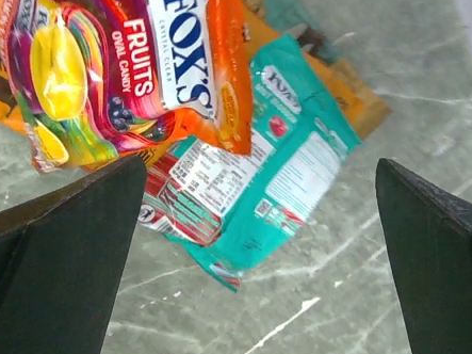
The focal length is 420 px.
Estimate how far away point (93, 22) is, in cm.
22.6
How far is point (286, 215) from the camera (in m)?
0.317
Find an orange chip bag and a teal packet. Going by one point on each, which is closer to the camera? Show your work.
Orange chip bag: at (121, 38), depth ≈ 23.0 cm
Teal packet: at (230, 207), depth ≈ 28.2 cm
Depths: 23.0 < 28.2
Closer: orange chip bag
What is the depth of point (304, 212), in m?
0.325
